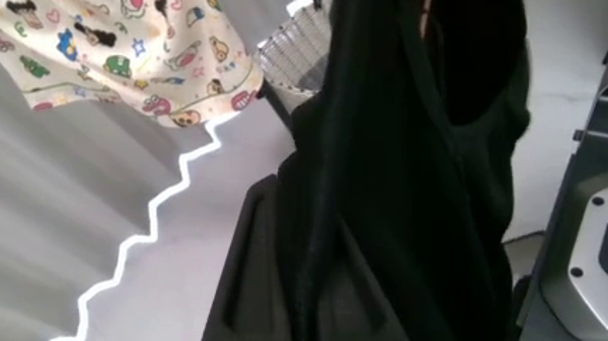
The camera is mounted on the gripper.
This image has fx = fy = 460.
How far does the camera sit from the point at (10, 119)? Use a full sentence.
The point at (10, 119) appears at a camera distance of 43.6in.
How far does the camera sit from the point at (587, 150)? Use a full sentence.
The point at (587, 150) appears at a camera distance of 16.0in.
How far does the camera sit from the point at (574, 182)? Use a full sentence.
The point at (574, 182) appears at a camera distance of 15.5in.
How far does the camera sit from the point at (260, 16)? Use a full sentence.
The point at (260, 16) appears at a camera distance of 68.1in.
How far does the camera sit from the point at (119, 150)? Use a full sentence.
The point at (119, 150) appears at a camera distance of 54.3in.
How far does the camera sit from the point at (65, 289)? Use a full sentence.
The point at (65, 289) appears at a camera distance of 52.3in.
